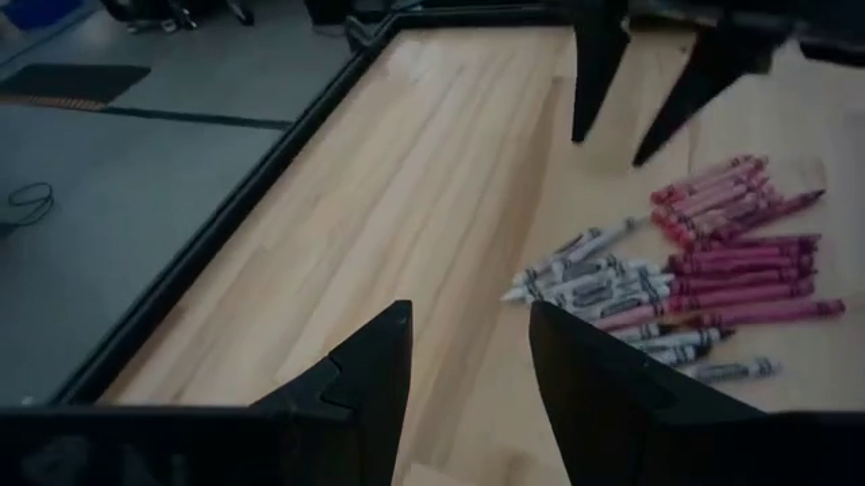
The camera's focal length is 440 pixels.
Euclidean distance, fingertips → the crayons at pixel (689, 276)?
24.8 cm in a straight line.
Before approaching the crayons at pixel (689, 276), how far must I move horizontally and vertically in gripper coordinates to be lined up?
It's 16.2 cm to the right and 6.4 cm down.
